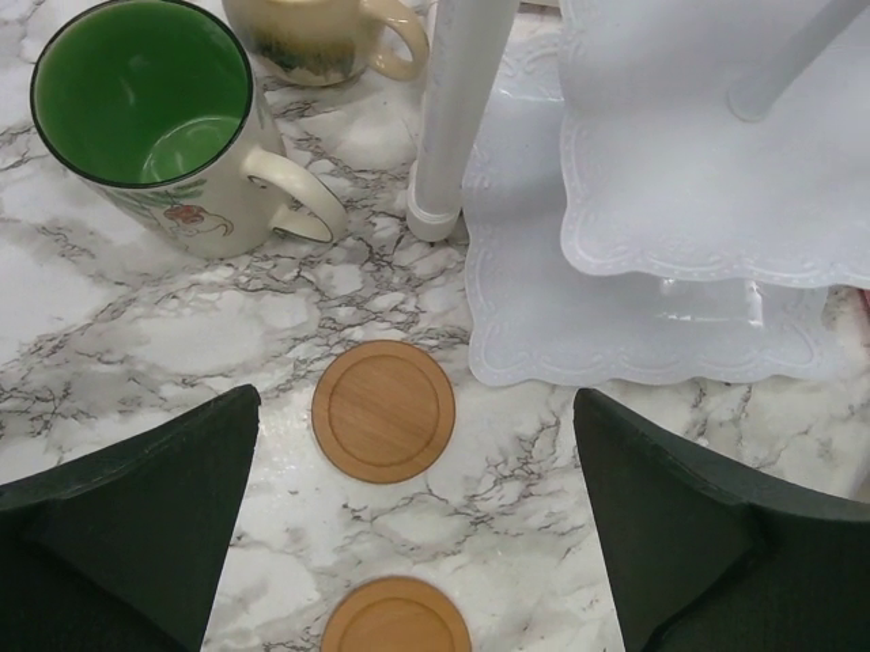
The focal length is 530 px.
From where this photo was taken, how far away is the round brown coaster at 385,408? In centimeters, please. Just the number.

33.7

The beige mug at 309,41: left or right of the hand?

left

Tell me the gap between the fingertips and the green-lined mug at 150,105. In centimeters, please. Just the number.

28.5

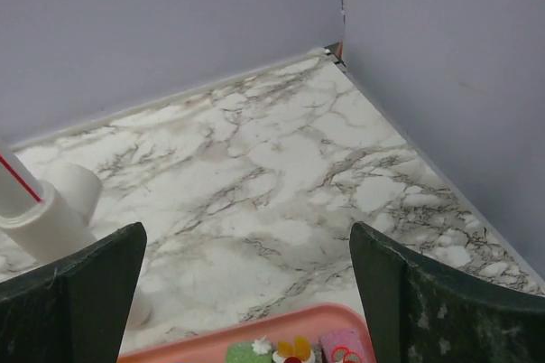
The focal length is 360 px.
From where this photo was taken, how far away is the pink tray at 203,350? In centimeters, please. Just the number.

29.4

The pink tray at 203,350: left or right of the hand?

left

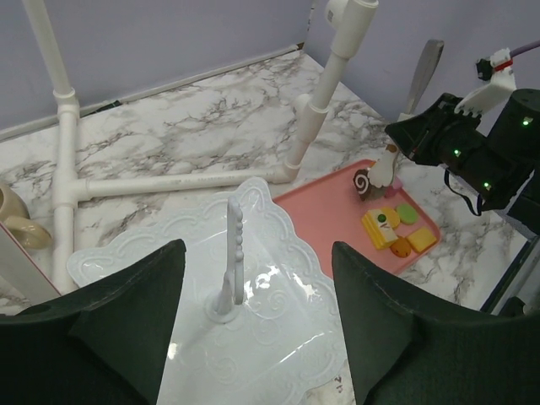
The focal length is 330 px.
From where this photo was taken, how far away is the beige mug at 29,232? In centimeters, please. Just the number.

39.6

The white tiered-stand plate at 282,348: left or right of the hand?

right

